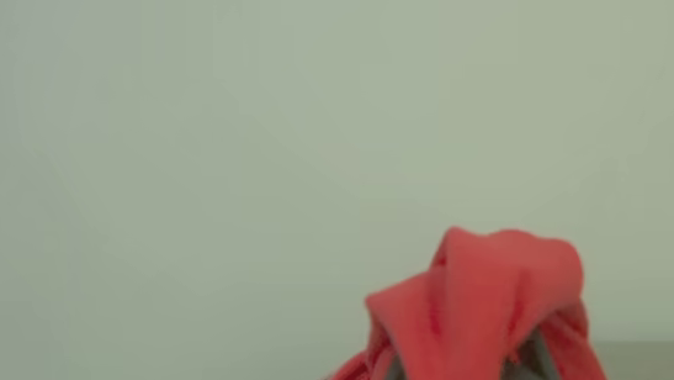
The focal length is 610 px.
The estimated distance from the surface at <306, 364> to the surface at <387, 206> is 21.1 cm.
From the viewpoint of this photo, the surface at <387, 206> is 63.7 cm away.
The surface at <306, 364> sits 69.6 cm from the camera.
